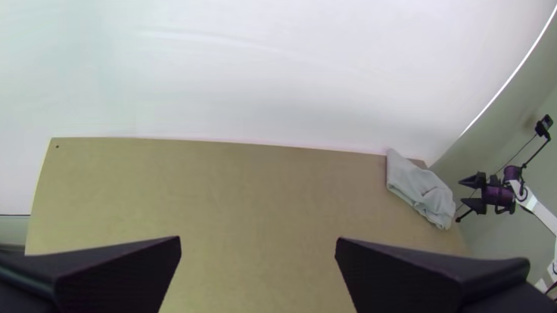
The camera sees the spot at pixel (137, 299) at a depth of 62 millimetres.
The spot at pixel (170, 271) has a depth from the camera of 89 millimetres.
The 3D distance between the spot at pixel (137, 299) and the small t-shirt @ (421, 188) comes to 859 millimetres.
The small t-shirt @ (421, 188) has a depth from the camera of 754 millimetres.
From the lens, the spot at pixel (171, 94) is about 466 millimetres away.
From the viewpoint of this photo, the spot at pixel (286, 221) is 517 millimetres away.
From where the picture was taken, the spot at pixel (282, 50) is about 473 millimetres away.
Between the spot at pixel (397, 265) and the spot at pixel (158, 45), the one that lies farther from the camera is the spot at pixel (158, 45).
